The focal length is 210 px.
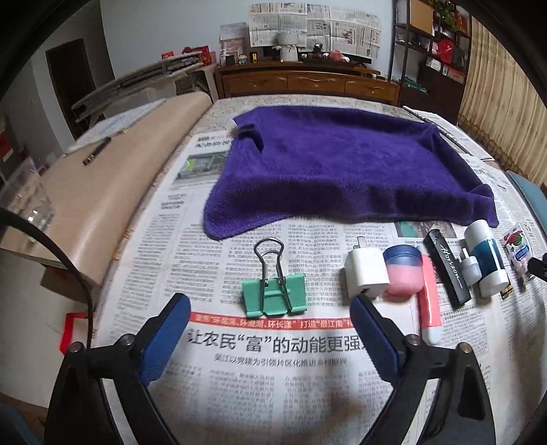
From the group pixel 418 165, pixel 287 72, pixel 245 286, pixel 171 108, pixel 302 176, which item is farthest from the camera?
pixel 287 72

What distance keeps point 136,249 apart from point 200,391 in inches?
5.81

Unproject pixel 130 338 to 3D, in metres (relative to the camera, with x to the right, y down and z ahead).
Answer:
(-0.057, 0.041, 0.065)

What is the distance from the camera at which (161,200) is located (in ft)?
0.734

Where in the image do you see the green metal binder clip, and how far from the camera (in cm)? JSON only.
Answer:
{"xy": [274, 296], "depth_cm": 13.6}

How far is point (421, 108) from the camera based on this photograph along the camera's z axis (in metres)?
1.600

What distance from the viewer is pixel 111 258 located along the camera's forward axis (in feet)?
0.572

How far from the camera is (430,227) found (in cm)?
17.6

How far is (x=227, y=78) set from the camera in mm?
1543

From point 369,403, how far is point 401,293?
0.273 feet

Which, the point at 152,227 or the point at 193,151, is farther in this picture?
the point at 193,151

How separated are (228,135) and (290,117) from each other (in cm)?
10.4

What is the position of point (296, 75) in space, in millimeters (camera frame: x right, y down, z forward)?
(248, -1516, 1513)

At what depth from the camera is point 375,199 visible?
0.170m

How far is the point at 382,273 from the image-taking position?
126 millimetres

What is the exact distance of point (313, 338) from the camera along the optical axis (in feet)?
0.415

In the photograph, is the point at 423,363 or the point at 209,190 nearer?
the point at 423,363

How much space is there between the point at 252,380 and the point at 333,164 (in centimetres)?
23.4
